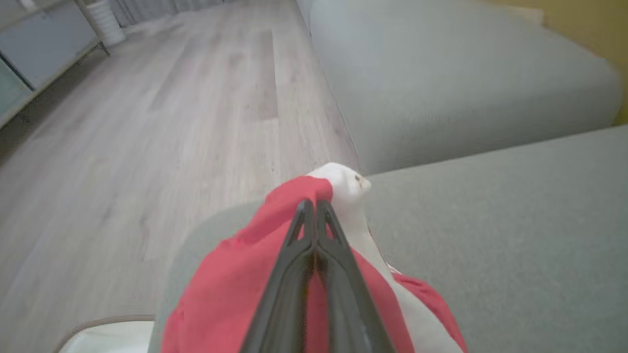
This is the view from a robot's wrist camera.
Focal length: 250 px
**Question:** In this picture, how far from the camera is the pale wooden floor at (166, 120)? Tell me briefly.
**Answer:** Approximately 1.28 meters.

**Question:** The point at (161, 99) vs the point at (264, 19): is the first one farther from the camera? (yes/no)
**Answer:** No.

**Question:** depth check: the point at (523, 160) vs the point at (54, 122), which is farther
Tell me briefly.
**Answer:** I'd go with the point at (54, 122).

**Question:** Is the point at (112, 51) nearer to the camera than the point at (206, 164), or the other way round? Tell me briefly.
**Answer:** The point at (206, 164).

**Question:** Find the distance between the point at (141, 38) and the camera. Tell me briefly.
**Answer:** The point at (141, 38) sits about 2.41 meters away.

**Question:** How far from the point at (141, 38) is the pale wooden floor at (166, 120)? Tell me briefly.
**Answer:** ~1.82 meters

